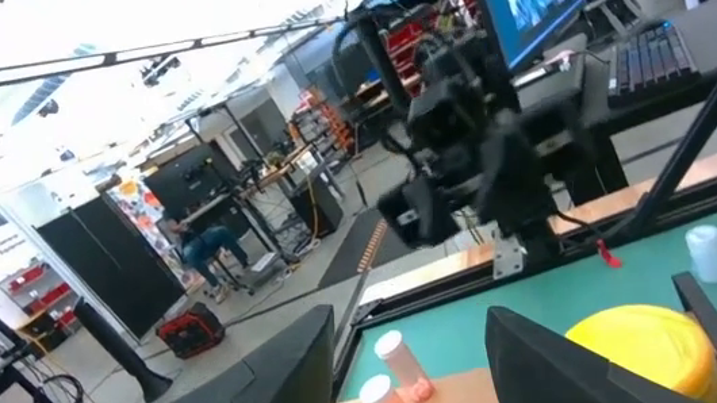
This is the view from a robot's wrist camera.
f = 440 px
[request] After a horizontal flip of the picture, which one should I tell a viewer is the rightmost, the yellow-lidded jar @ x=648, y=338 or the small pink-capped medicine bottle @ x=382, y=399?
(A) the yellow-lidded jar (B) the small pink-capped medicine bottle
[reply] (B)
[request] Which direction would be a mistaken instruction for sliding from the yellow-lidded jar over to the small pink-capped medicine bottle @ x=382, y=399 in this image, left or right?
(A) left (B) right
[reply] (B)
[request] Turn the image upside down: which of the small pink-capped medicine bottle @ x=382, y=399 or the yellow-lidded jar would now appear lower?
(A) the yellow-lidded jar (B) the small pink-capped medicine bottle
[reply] (A)
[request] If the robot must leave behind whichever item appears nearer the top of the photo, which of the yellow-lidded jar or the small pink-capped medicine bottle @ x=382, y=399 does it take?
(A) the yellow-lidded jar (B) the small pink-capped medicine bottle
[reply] (B)
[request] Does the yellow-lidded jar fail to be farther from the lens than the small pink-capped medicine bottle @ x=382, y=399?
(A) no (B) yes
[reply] (B)
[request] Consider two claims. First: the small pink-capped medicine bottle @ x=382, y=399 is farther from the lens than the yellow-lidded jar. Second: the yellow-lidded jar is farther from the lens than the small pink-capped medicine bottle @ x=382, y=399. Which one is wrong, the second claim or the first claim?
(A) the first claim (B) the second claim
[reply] (B)
